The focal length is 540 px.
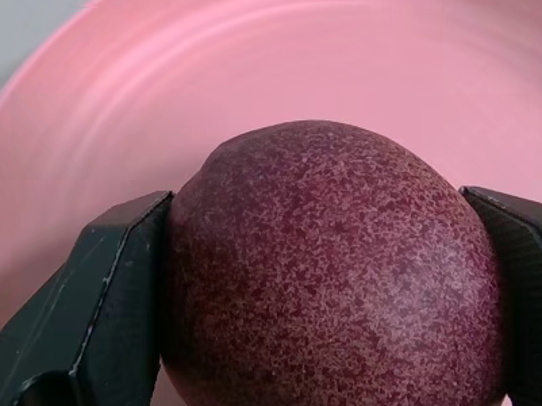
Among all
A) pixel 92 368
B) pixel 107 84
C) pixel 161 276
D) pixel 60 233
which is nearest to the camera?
pixel 92 368

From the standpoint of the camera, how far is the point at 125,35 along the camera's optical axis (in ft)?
0.516

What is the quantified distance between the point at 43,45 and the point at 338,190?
0.105m

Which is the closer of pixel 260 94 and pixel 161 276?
pixel 161 276

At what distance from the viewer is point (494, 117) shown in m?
0.152

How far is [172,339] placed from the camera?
0.272ft

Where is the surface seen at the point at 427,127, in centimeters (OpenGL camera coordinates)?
(4.5, 2.1, -15.0)

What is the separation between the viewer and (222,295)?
7.6cm

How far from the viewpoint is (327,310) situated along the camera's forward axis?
0.235 feet

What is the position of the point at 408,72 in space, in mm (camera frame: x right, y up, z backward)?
(42, 40, -160)

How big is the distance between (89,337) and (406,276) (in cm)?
4.1

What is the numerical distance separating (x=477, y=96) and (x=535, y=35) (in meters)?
0.030

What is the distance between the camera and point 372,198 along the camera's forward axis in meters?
0.079

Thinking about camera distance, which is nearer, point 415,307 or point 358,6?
point 415,307

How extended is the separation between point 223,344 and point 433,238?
0.109 ft

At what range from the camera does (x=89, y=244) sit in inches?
3.04

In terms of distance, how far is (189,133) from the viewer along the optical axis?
0.147m

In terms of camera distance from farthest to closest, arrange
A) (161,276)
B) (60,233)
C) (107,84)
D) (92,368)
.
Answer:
1. (107,84)
2. (60,233)
3. (161,276)
4. (92,368)

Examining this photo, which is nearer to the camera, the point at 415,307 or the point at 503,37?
the point at 415,307

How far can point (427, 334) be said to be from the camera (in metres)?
0.072

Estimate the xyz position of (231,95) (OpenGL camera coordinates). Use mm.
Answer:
(-11, 32, -154)

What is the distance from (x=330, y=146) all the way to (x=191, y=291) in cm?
3.1
